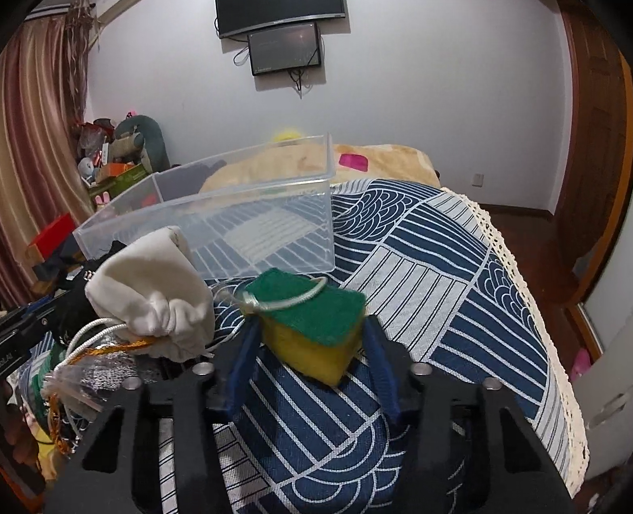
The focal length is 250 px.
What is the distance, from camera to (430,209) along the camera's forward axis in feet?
0.659

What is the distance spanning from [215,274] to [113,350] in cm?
11.0

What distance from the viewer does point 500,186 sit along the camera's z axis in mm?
1423

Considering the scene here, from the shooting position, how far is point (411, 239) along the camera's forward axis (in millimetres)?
177

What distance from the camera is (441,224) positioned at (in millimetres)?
183

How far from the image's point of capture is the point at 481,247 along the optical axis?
0.168 metres

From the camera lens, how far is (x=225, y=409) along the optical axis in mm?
60

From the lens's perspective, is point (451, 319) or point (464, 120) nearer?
point (451, 319)

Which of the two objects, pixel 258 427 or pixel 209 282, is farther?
pixel 209 282

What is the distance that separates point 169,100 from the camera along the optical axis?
1241 millimetres

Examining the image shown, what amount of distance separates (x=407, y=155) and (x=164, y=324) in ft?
2.633

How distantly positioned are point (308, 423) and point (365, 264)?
4.42 inches

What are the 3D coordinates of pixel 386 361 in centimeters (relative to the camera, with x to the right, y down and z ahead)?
(2.5, 3.7, 8.1)

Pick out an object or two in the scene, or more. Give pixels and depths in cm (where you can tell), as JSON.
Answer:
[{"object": "bed", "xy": [438, 276], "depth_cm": 14.8}, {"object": "clear plastic bin", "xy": [220, 219]}, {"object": "white drawstring pouch", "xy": [156, 292], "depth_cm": 10.1}]

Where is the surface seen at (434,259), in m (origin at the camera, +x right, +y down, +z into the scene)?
(0.081, 0.001, 0.159)

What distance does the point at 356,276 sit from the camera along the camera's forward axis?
0.170 m

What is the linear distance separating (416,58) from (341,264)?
1.542 m

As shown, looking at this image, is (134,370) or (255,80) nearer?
(134,370)
